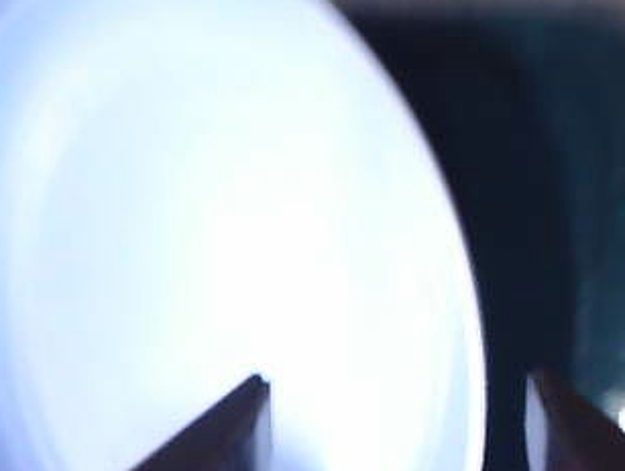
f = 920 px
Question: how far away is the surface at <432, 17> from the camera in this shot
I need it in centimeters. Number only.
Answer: 19.8

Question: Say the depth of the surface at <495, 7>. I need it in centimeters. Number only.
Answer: 18.8

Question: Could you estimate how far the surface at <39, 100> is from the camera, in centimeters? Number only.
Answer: 26.5

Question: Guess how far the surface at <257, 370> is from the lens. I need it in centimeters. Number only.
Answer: 24.1

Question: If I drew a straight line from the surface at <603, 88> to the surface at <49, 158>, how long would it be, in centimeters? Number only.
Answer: 16.3

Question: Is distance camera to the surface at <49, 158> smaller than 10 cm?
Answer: No

